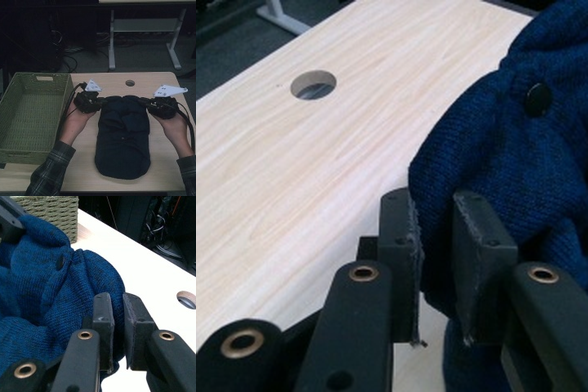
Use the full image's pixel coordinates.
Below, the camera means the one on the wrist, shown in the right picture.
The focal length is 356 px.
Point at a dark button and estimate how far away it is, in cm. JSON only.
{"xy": [539, 98], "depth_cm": 11.3}
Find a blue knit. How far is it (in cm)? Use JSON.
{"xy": [578, 186], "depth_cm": 10.9}
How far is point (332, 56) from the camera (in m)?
0.409
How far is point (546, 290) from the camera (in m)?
0.064
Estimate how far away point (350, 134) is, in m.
0.337
